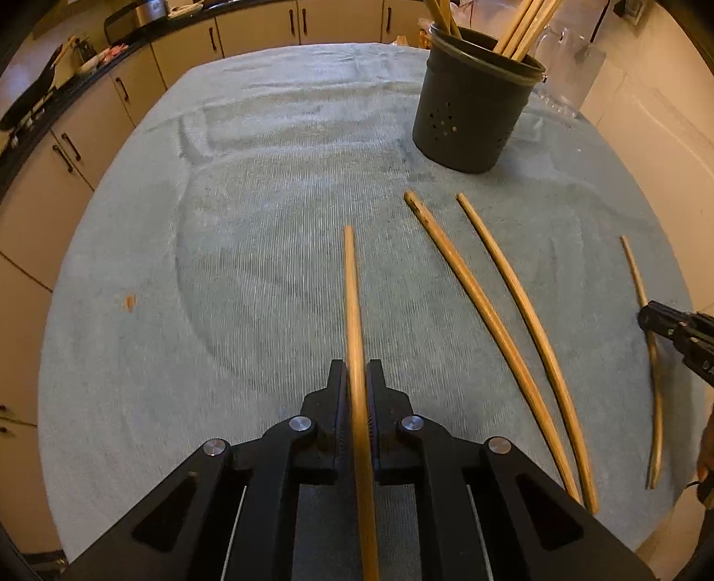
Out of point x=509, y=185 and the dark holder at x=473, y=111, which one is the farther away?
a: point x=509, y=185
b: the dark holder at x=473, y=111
a
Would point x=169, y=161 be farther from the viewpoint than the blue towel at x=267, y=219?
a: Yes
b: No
a
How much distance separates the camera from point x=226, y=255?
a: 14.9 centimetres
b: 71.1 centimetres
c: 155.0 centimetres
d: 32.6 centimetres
a
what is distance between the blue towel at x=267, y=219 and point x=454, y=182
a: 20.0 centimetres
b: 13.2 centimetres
b
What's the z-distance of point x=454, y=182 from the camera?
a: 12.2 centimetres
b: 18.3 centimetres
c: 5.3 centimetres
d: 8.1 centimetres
b
